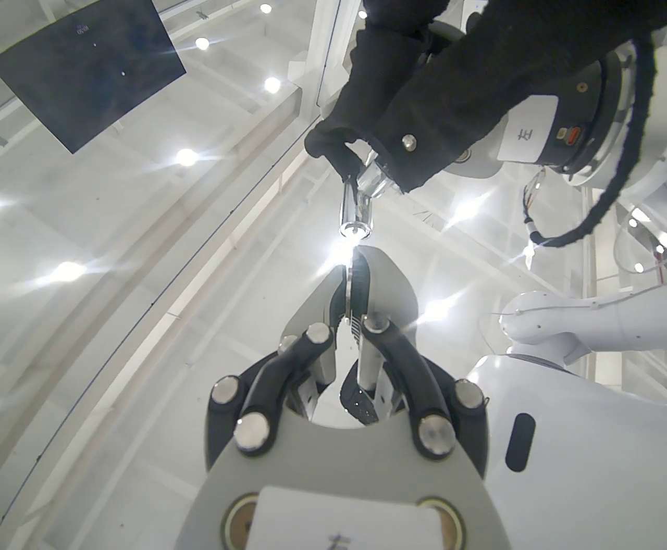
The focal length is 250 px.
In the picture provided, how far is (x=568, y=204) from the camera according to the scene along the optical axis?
4190 millimetres

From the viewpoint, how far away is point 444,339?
12.481 ft

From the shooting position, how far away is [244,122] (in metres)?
3.690

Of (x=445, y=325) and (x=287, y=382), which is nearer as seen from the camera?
(x=287, y=382)

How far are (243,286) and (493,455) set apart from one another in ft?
12.082

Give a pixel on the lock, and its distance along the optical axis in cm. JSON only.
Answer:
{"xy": [357, 209], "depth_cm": 13.4}

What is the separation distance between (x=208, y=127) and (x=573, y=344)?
14.705 feet

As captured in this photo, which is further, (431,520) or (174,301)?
(174,301)

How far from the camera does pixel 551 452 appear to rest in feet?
0.899

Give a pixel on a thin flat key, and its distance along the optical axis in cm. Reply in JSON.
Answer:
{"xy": [347, 297], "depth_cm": 11.7}

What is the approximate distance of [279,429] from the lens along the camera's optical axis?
0.061m

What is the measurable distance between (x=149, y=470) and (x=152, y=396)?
90.8 cm

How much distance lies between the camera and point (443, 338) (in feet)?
12.486

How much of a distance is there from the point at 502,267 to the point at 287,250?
3.382m

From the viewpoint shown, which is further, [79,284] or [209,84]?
[209,84]

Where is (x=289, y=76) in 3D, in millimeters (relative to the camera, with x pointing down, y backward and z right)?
(-3056, -3898, -838)

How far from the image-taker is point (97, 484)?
8.473 ft

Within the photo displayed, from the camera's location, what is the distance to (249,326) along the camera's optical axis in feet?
11.728

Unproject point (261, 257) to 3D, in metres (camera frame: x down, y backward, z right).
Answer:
(-0.133, -3.726, -1.181)
